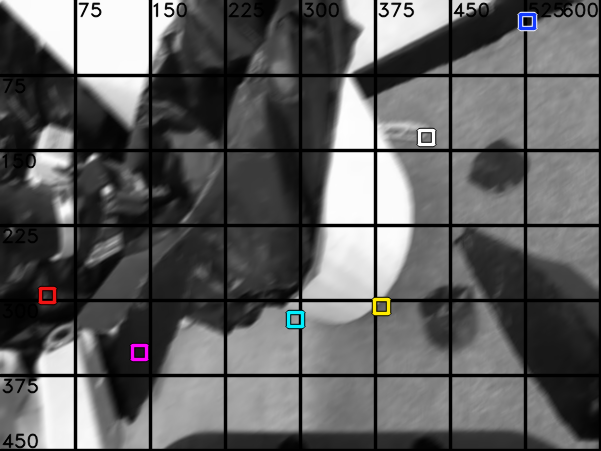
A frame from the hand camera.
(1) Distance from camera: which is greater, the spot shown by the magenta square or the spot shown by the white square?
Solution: The more distant is the spot shown by the white square.
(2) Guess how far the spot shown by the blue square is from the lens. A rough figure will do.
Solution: About 454 mm from the camera.
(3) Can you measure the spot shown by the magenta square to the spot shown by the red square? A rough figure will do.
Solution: About 752 mm, straight-line.
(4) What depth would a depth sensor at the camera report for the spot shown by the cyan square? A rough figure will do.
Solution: It's 497 mm away.
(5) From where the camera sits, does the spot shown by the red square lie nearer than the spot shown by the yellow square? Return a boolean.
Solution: False
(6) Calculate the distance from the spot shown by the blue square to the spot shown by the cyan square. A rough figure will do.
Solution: Around 495 mm, point to point.
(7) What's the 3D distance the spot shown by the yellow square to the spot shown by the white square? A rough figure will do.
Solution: roughly 221 mm
